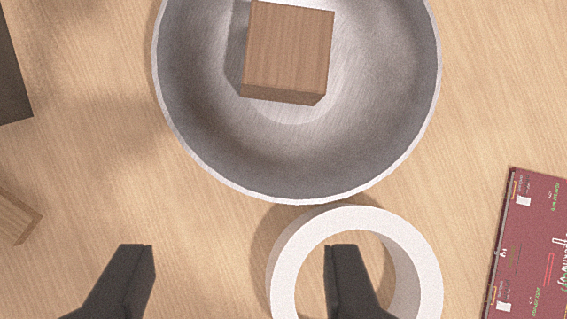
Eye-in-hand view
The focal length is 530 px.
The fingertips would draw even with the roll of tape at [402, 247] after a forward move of 16 cm.
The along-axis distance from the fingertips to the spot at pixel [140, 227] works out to 19 cm.
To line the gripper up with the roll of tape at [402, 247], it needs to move 8 cm to the right.
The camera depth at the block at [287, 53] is 31 cm.
